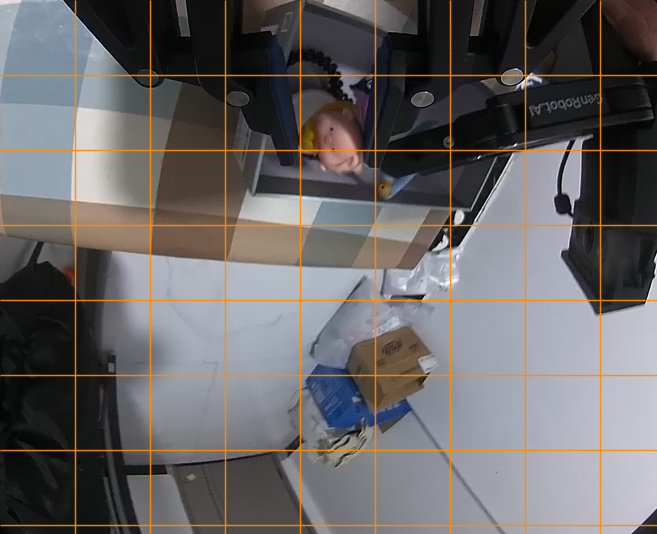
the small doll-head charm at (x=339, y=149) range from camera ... 104 mm
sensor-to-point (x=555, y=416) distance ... 690 mm
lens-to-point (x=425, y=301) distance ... 1179 mm
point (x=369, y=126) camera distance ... 92 mm
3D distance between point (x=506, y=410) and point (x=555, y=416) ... 190 mm
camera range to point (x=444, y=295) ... 1117 mm
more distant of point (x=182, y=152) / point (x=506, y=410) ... Point (x=506, y=410)
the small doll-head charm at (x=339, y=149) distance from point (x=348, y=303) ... 972 mm
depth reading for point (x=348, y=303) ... 1058 mm
